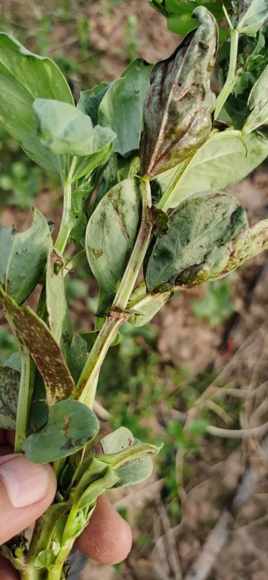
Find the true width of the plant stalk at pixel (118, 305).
0.007 m

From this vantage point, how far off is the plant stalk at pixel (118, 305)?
0.268 m

